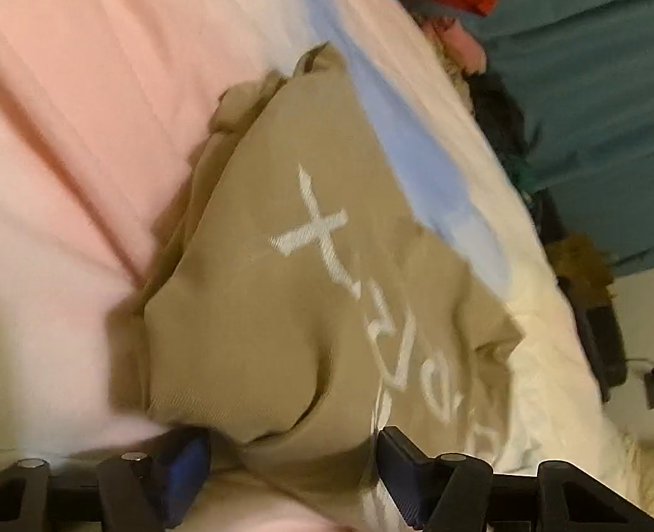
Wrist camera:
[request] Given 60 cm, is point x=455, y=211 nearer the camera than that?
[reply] Yes.
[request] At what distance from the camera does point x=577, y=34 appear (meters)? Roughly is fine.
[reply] 1.34 m.
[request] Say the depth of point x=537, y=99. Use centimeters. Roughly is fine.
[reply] 156 cm.
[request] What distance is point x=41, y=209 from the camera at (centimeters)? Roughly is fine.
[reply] 12 cm.
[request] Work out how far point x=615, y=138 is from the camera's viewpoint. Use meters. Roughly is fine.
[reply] 1.56 m.
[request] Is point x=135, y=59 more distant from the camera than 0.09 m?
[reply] Yes.
